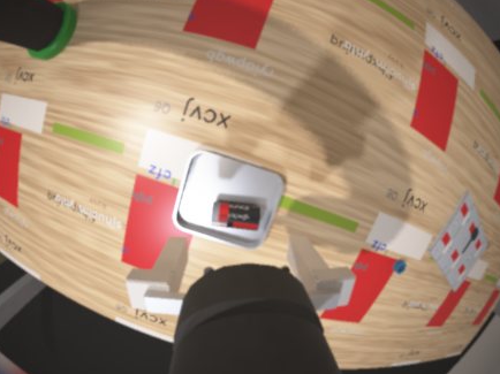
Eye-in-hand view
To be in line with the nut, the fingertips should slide 25.5 cm right.
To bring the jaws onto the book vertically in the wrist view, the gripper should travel 5.7 cm down.
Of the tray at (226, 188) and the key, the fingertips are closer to the tray.
